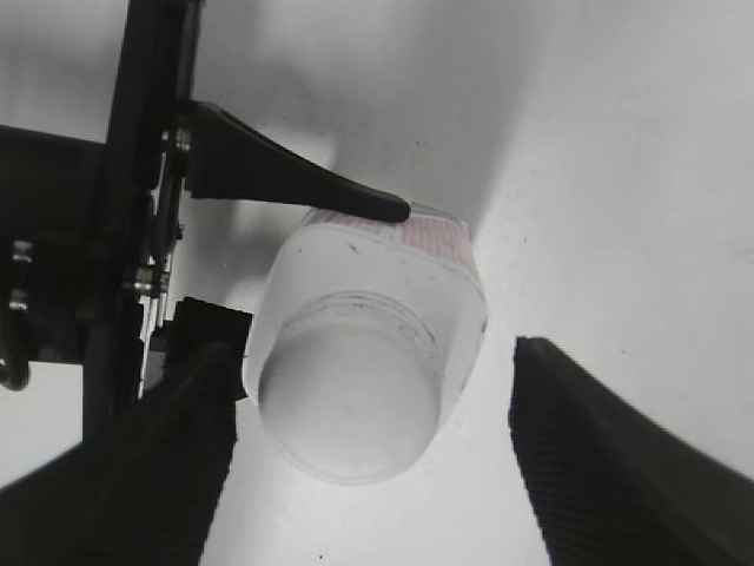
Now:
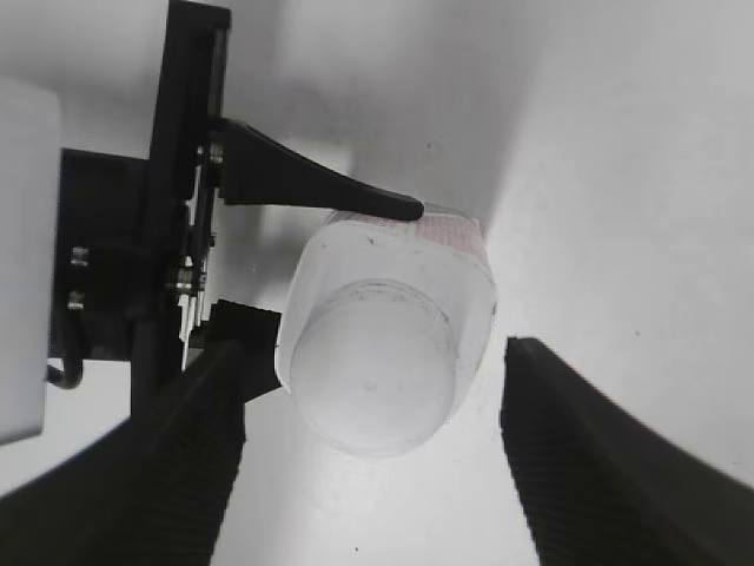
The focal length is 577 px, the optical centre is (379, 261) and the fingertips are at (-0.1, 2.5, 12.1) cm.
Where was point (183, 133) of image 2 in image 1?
[146, 115]
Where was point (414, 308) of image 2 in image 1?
[397, 325]
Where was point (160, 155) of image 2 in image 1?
[119, 140]
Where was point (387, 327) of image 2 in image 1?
[367, 349]
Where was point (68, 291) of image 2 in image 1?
[10, 289]
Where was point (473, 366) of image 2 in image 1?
[457, 388]
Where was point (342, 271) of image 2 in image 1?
[320, 280]
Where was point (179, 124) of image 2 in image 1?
[141, 106]
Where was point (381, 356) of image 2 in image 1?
[360, 381]
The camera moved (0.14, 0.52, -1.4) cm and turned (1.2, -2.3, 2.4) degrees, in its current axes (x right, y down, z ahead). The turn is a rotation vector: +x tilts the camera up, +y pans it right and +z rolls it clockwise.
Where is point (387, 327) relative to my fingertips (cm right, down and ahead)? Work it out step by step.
Match in image 1: (367, 349)
Lens distortion: small
Without the rotation = (367, 349) rotated by (-1.2, 2.3, -2.4) degrees = (394, 361)
Disparity in y = 361 - 327 = 34 px
Pixels from centre = 361 - 261 = 100 px
Depth = (focal length * move down - pixels from centre * move ahead) / disparity = (577 * 0.52 - 100 * (-1.4)) / 34 = (300.04 - (-140)) / 34 = 440.04 / 34 = 12.9 cm
Right of the camera = (x - centre x) * depth / focal length = (387 - 379) * 12.9 / 577 = 0.2 cm
Down from the camera = (y - centre y) * depth / focal length = (327 - 261) * 12.9 / 577 = 1.5 cm
Offset = (right, down, depth) - fingertips = (0.2, 1.5, 12.9) - (-0.1, 2.5, 12.1) = (0.3, -1.0, 0.8) cm
Would closing now pinch that exact spot? maybe
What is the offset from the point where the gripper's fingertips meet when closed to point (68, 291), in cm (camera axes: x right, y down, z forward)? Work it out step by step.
Match in image 1: (10, 289)
Lens distortion: small
Without the rotation = (10, 289) rotated by (-1.2, 2.3, -2.4) degrees = (43, 315)
Disparity in x = 43 - 68 = -25 px
Pixels from centre = 43 - 379 = -336 px
Depth = (focal length * move right - pixels from centre * move ahead) / disparity = (577 * 0.14 - (-336) * (-1.4)) / (-25) = (80.78 - 470.4) / (-25) = -389.62 / (-25) = 15.6 cm
Right of the camera = (x - centre x) * depth / focal length = (68 - 379) * 15.6 / 577 = -8.4 cm
Down from the camera = (y - centre y) * depth / focal length = (291 - 261) * 15.6 / 577 = 0.8 cm
Offset = (right, down, depth) - fingertips = (-8.4, 0.8, 15.6) - (-0.1, 2.5, 12.1) = (-8.3, -1.7, 3.5) cm
Would closing now pinch that exact spot? no
